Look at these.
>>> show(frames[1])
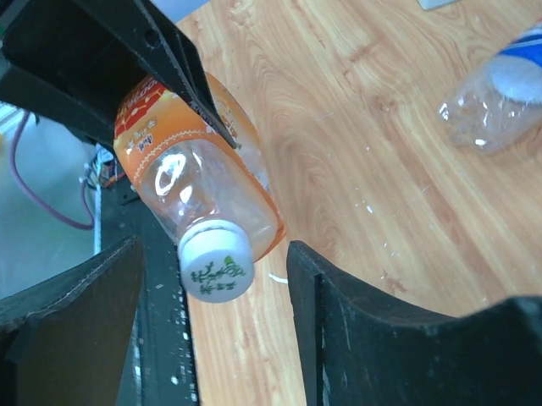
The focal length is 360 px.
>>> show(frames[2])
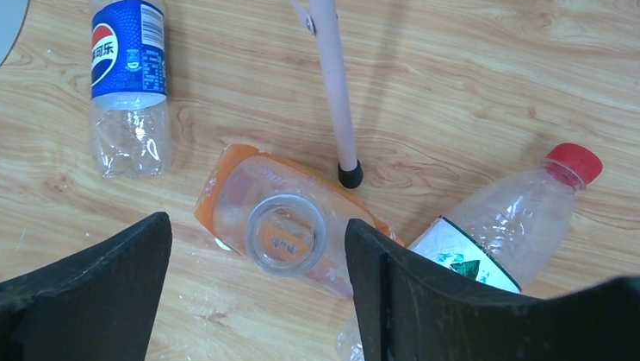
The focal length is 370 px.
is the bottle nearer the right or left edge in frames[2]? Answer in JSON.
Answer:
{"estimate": "left"}
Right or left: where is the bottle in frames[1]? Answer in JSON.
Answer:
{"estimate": "right"}
